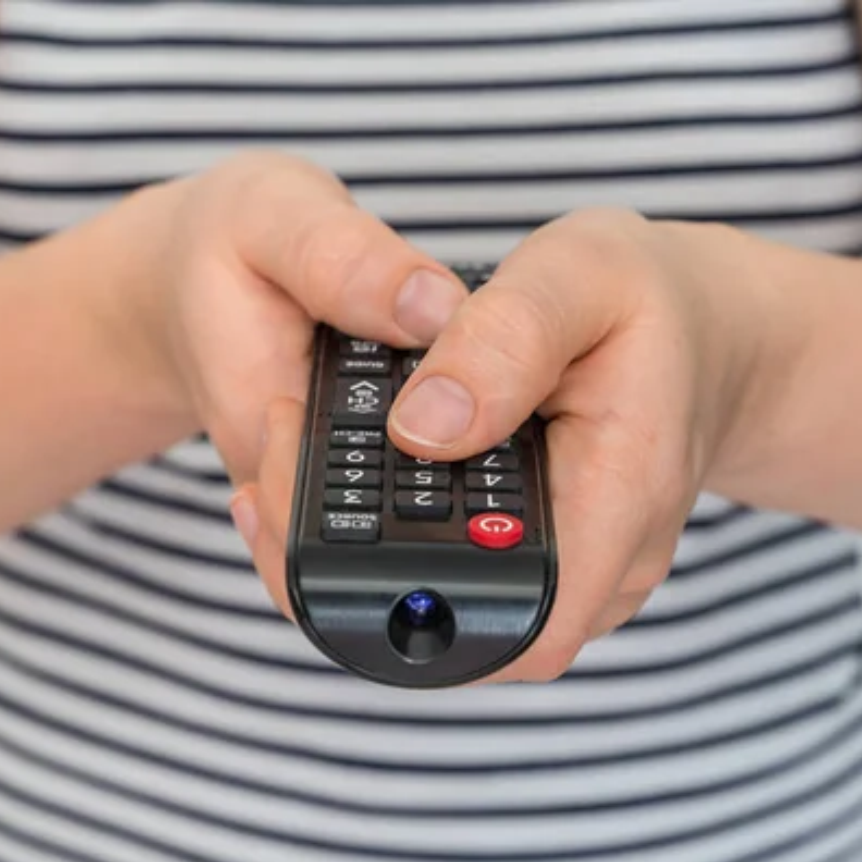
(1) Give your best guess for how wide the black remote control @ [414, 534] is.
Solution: 0.054 m
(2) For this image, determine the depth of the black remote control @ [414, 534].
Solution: 0.420 m
